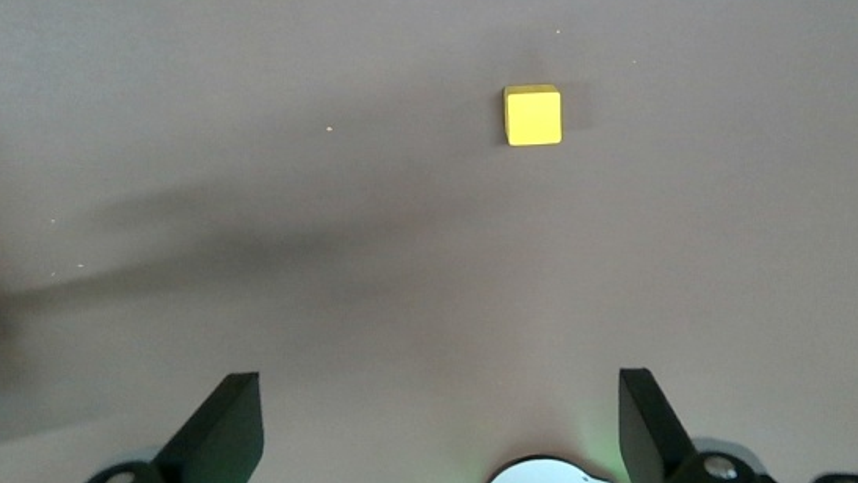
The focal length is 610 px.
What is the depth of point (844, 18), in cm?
59.5
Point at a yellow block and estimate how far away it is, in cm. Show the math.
Position in the image: (530, 104)
Edges: (532, 85), (532, 145)
Size in the image = 145 - 85 = 60 px
Real size ~ 5.6 cm
Distance = focal length * real size / size in the image = 610 * 5.6 / 60 = 56.9 cm
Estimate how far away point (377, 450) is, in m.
0.727
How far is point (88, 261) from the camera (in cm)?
65.0
